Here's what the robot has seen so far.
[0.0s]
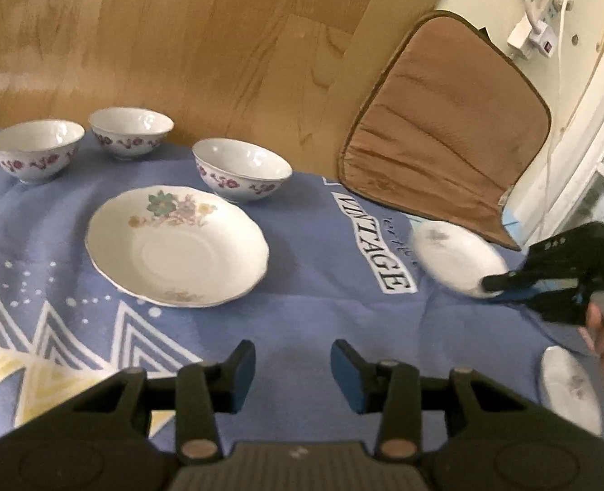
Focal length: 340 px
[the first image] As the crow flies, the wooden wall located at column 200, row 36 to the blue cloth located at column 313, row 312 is 0.352 m.
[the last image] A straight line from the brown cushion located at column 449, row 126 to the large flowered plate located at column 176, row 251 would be 0.440 m long.
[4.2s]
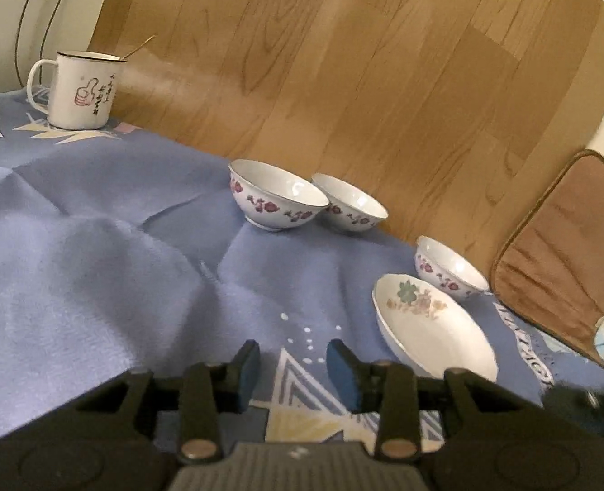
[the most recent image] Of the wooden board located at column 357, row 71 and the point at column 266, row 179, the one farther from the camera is the wooden board located at column 357, row 71.
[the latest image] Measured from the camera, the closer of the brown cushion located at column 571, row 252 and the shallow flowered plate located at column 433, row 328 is the shallow flowered plate.
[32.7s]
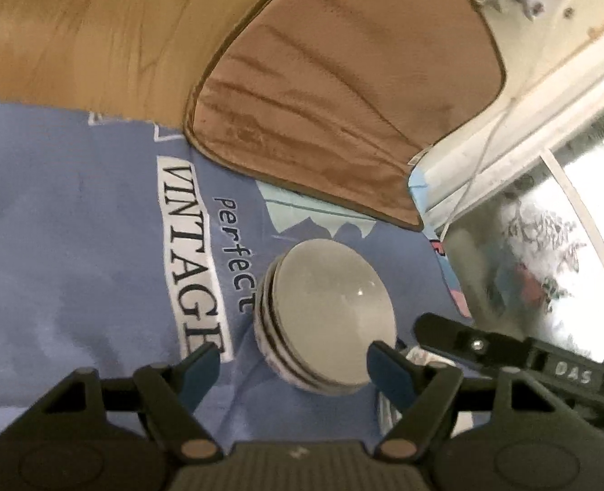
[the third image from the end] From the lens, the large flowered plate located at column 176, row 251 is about 0.217 m away.
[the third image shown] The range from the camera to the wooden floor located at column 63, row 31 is 0.195 m.
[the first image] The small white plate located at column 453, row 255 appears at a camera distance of 0.361 m.
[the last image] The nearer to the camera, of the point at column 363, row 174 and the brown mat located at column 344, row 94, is the brown mat located at column 344, row 94.
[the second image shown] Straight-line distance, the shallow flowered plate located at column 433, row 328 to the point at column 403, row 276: 0.051 m.
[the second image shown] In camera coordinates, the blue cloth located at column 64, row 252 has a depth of 0.146 m.
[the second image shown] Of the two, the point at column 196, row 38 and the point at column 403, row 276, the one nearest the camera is the point at column 403, row 276.
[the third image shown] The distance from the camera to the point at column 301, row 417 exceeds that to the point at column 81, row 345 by 0.056 m.
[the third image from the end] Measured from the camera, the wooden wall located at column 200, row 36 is 0.343 m away.
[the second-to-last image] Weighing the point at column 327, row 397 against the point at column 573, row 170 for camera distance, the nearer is the point at column 327, row 397.
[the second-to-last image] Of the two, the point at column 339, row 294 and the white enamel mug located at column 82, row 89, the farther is the white enamel mug located at column 82, row 89.
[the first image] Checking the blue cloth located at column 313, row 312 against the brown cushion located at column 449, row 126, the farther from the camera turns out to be the brown cushion.
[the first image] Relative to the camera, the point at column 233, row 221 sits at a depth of 0.244 m.
